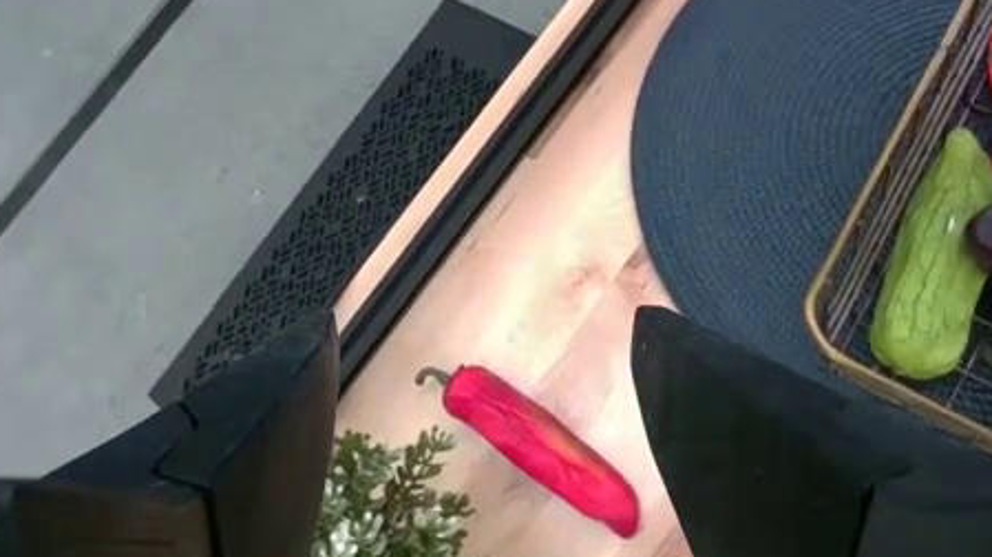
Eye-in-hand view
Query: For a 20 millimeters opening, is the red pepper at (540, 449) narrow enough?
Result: no
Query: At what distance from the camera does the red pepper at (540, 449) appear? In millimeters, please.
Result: 383 millimeters, roughly.
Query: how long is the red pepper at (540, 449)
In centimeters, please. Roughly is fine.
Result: About 13 centimeters, I think.
